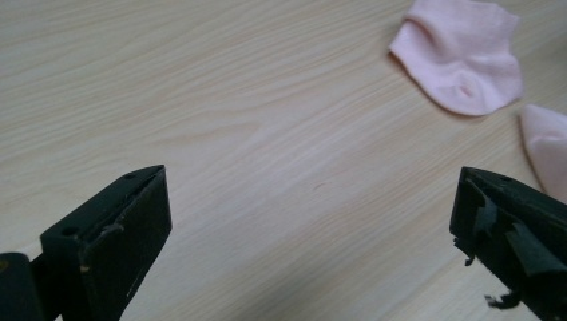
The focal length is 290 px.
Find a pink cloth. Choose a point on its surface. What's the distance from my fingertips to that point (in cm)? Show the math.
Where the fingertips would meet: pixel (308, 179), depth ≈ 11.4 cm
Pink cloth: pixel (449, 46), depth ≈ 22.3 cm
Forward = object depth − fingertip depth = 22.3 − 11.4 = 10.9 cm
Right of the fingertips ≈ 11.9 cm
Down from the fingertips ≈ -9.6 cm
Distance = √(forward² + right² + down²) = √(10.9² + 11.9² + (-9.6)²) = 18.8 cm
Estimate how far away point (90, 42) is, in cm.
23.2
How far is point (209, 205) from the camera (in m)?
0.166
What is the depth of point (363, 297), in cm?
14.4
